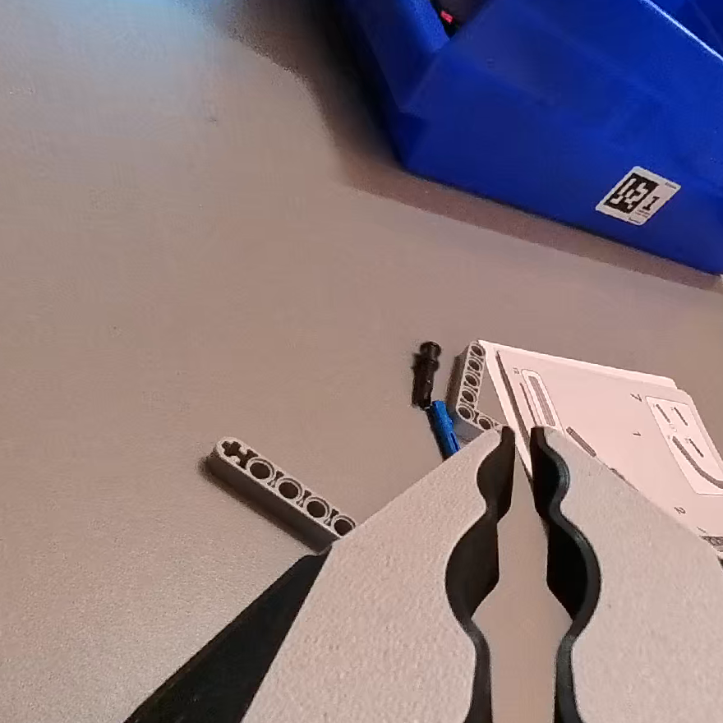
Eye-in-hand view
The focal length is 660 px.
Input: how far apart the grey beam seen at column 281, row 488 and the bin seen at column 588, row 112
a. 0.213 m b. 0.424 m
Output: a.
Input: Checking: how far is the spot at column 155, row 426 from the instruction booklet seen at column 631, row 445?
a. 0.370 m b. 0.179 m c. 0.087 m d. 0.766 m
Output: b.
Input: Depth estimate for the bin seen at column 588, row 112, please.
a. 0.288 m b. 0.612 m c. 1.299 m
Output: a.
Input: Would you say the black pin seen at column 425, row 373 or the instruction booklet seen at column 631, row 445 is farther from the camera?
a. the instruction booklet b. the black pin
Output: a.
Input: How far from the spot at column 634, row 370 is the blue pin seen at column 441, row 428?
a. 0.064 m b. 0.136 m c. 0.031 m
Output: b.
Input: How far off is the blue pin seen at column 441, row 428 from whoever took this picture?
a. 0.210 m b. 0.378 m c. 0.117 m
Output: a.
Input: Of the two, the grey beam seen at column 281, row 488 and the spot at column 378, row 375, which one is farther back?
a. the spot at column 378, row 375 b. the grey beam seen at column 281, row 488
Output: a.
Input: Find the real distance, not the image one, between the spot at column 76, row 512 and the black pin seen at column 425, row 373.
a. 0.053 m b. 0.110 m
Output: b.
